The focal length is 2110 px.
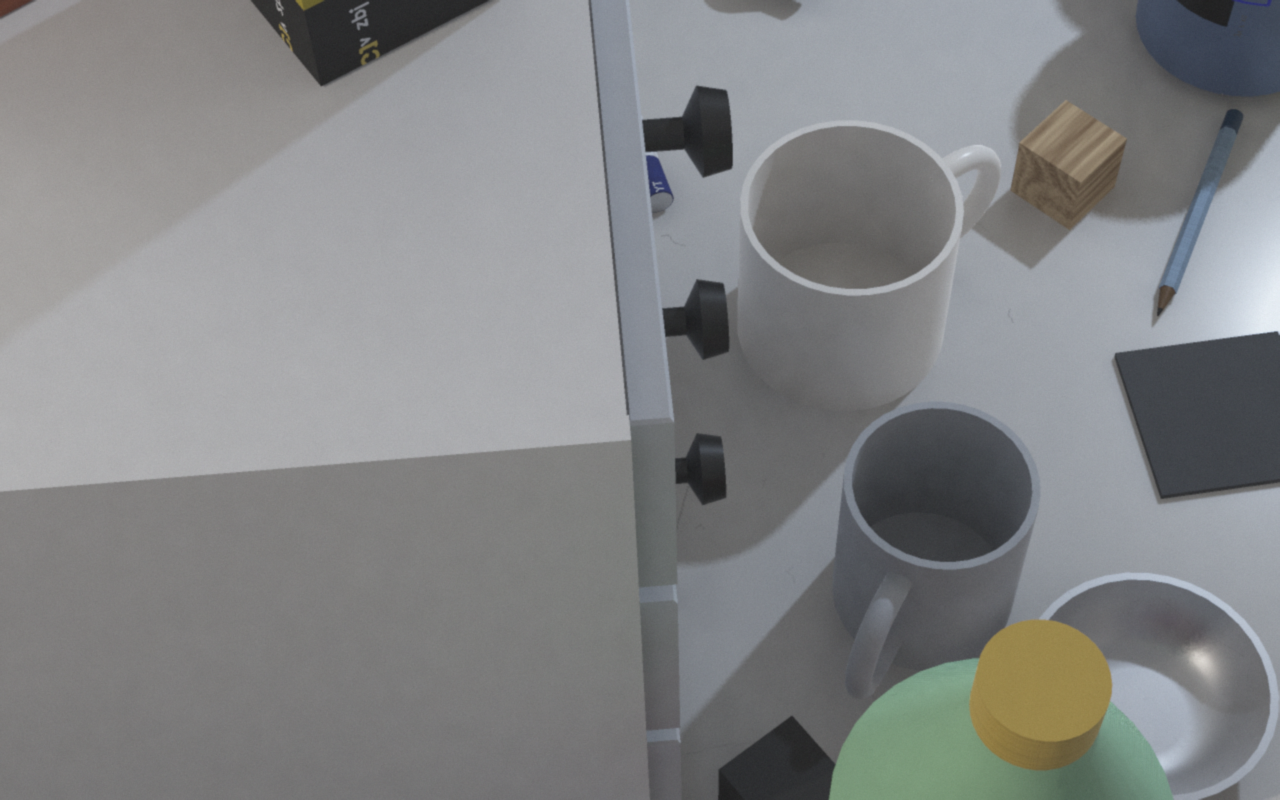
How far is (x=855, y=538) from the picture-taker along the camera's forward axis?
30.20 inches

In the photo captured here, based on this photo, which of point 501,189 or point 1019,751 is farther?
point 501,189

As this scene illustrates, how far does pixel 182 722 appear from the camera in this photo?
629 mm

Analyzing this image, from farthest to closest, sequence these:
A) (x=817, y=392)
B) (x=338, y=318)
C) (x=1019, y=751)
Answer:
(x=817, y=392)
(x=338, y=318)
(x=1019, y=751)

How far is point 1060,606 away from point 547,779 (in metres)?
0.22

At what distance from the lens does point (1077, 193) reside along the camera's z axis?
0.91 metres

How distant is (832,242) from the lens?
3.030ft

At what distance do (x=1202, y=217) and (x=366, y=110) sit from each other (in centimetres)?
47.2

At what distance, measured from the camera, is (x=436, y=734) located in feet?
2.13

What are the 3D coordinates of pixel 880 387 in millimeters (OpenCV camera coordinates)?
(99, -5, 869)

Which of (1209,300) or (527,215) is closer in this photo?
(527,215)

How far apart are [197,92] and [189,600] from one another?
0.14 meters

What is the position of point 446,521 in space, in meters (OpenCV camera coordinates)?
(-0.050, 0.031, 0.543)

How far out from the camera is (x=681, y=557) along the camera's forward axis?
844mm

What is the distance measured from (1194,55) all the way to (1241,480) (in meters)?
0.21

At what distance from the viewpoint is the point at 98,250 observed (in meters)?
0.55

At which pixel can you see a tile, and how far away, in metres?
(1207,412), 0.872 metres

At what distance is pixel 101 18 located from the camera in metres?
0.60
